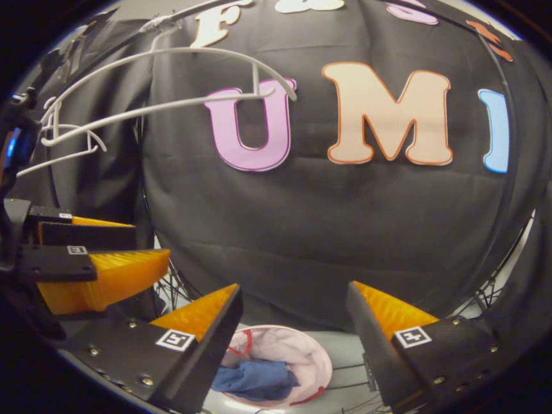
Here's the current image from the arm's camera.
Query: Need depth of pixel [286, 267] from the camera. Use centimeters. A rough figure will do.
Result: The depth is 68cm.
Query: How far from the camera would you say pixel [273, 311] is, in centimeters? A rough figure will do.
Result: About 80cm.
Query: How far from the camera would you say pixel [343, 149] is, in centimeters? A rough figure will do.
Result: Roughly 46cm.
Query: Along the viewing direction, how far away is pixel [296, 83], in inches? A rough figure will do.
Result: Roughly 17in.
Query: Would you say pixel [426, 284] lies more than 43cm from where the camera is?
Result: Yes.
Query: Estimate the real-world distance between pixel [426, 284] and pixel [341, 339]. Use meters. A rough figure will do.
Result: 0.51m or so.
